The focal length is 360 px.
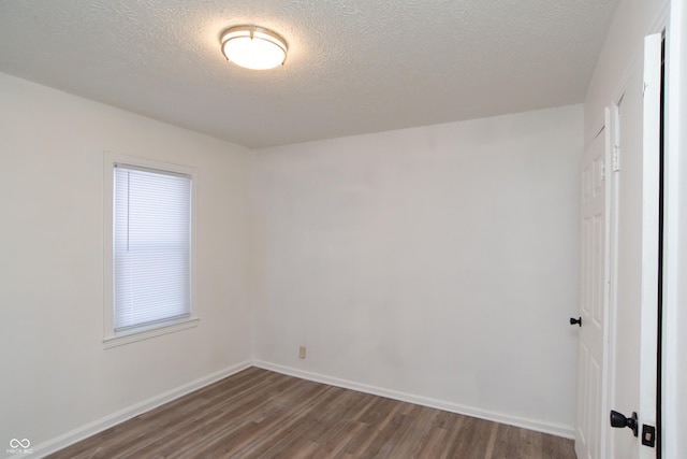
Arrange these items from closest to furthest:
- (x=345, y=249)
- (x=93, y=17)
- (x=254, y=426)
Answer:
(x=93, y=17), (x=254, y=426), (x=345, y=249)

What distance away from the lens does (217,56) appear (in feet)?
6.76

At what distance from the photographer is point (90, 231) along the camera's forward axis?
280 centimetres

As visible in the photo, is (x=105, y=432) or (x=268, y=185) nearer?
(x=105, y=432)

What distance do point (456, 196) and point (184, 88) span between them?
2.34 metres

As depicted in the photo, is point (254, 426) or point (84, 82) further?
point (254, 426)

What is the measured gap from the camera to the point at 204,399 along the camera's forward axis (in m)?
3.37

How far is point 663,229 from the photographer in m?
0.96

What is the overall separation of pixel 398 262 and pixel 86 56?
2784 mm

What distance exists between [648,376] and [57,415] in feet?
11.2

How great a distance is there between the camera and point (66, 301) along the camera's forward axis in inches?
104

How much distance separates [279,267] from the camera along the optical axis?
4.18 metres

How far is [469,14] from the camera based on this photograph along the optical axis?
5.50 feet

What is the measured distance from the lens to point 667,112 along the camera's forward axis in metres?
0.90

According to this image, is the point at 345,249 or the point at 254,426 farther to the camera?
the point at 345,249

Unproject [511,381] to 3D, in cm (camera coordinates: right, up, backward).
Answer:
(139, -125, -297)

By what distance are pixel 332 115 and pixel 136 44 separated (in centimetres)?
154

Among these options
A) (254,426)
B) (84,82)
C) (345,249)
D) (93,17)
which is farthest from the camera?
(345,249)

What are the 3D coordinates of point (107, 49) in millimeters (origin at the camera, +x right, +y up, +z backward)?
(-1317, 1002, -2010)

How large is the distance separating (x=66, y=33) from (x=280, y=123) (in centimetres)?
169

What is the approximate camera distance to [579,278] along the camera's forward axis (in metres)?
2.75

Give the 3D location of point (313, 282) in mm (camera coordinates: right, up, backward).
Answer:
(-324, -578, -3947)

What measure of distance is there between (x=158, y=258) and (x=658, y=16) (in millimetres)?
3576
